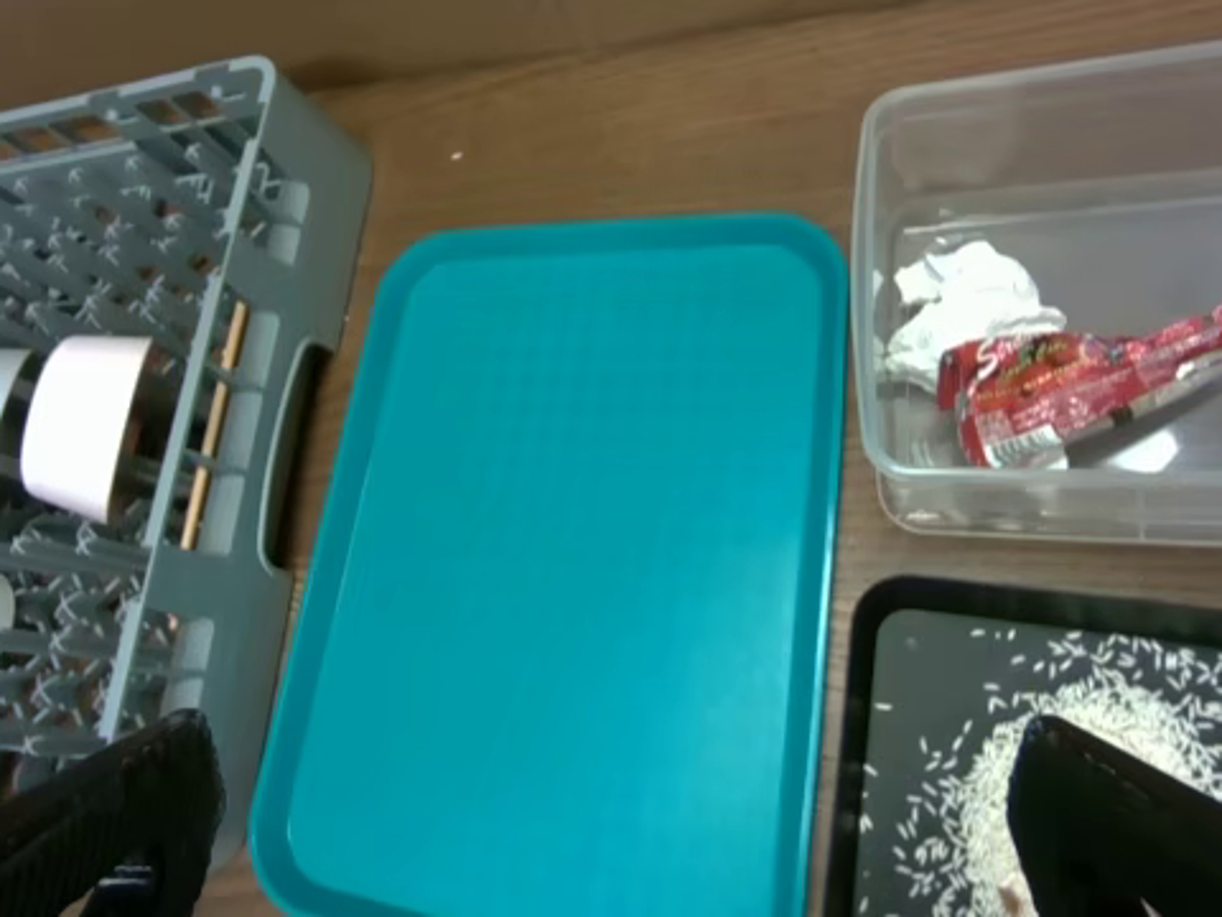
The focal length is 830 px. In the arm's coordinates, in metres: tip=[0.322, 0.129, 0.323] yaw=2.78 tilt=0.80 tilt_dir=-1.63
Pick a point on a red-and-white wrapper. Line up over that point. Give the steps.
Red-and-white wrapper: at (1039, 390)
Going straight down, the gripper lands at: (816, 743)
Offset right in the image ≈ 0.110 m
Offset up in the image ≈ 0.148 m
Image right, in the arm's axes = (cos(yaw), sin(yaw)) = (cos(2.78), sin(2.78)) = (-0.935, 0.354)
Image up, in the arm's axes = (-sin(yaw), cos(yaw)) = (-0.354, -0.935)
Move = offset right × image right + offset up × image up = 0.110 × (-0.935, 0.354) + 0.148 × (-0.354, -0.935) = (-0.155, -0.099) m
Goal = tip + move = (0.322, 0.129) + (-0.155, -0.099) = (0.167, 0.030) m
Distance to move = √((-0.155)² + (-0.099)²) = 0.184 m
Lined up to begin with (within 0.02 m)? 0.184 ≥ 0.02, so no
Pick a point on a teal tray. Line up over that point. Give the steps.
Teal tray: at (548, 722)
Going straight down, the gripper lands at: (816, 743)
Offset right in the image ≈ -0.138 m
Offset up in the image ≈ 0.010 m
Image right, in the arm's axes = (cos(yaw), sin(yaw)) = (cos(2.78), sin(2.78)) = (-0.935, 0.354)
Image up, in the arm's axes = (-sin(yaw), cos(yaw)) = (-0.354, -0.935)
Move = offset right × image right + offset up × image up = -0.138 × (-0.935, 0.354) + 0.010 × (-0.354, -0.935) = (0.125, -0.058) m
Goal = tip + move = (0.322, 0.129) + (0.125, -0.058) = (0.447, 0.071) m
Distance to move = √(0.125² + (-0.058)²) = 0.138 m
Lined up to begin with (within 0.02 m)? 0.138 ≥ 0.02, so no
